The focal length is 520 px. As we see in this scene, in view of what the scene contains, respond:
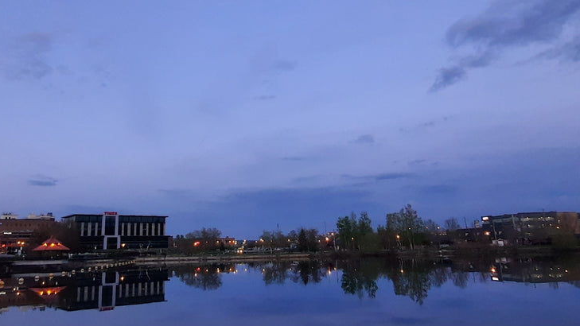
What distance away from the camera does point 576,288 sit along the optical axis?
152 feet

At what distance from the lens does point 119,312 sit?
3159 cm

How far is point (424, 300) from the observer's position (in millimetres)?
38754

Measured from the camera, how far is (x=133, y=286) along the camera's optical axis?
165 ft

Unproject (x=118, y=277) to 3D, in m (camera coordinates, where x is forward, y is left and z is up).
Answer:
(61.66, 20.46, -13.46)

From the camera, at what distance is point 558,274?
203ft

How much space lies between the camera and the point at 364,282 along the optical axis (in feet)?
180

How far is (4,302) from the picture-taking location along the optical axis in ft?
113

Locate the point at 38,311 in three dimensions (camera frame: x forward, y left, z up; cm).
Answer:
(3046, 1489, -867)

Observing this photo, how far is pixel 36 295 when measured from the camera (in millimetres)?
39706

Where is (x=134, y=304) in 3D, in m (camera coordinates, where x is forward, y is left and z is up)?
(36.44, 10.98, -9.72)

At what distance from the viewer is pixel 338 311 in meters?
33.2
